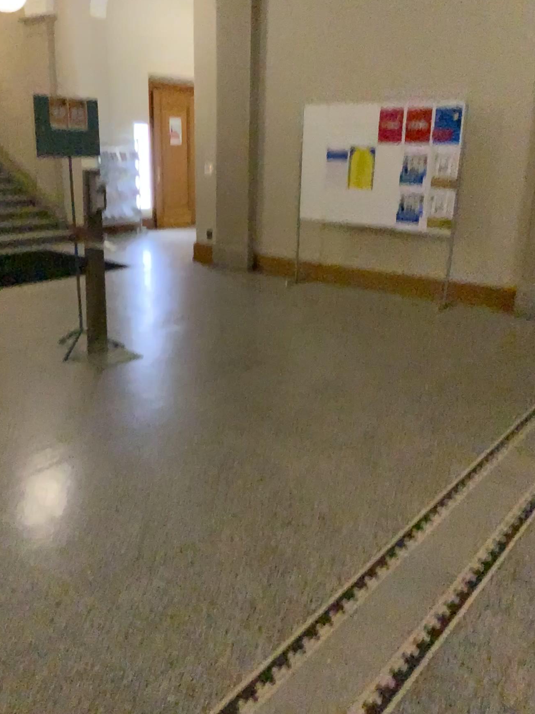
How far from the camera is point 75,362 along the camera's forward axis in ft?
15.8

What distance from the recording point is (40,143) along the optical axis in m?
4.54

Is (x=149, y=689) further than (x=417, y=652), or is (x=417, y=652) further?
(x=417, y=652)

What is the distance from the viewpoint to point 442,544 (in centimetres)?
275

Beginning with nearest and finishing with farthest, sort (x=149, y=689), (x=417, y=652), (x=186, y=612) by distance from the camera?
(x=149, y=689), (x=417, y=652), (x=186, y=612)

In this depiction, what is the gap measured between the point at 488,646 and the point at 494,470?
1315 millimetres

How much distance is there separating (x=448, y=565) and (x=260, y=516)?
811 mm

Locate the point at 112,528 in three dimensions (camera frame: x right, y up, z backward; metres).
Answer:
(-0.65, -0.72, -2.77)

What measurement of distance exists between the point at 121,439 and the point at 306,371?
1629 mm

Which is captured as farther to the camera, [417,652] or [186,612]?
[186,612]

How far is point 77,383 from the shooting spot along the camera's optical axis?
14.5 feet

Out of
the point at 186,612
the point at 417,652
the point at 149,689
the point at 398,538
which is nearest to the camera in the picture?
the point at 149,689

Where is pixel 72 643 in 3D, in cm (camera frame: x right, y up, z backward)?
(-63, -92, -213)

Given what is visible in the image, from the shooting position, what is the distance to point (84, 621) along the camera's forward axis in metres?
2.23

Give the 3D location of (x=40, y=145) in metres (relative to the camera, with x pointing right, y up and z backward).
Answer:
(-1.58, 1.47, -4.54)

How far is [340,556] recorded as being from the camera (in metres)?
2.65

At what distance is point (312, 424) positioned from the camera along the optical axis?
154 inches

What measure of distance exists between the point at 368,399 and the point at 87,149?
2644 millimetres

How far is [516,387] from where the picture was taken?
4612mm

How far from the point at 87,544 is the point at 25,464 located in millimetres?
840

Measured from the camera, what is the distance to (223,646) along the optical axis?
7.03 feet

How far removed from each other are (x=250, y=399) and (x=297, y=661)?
7.53ft
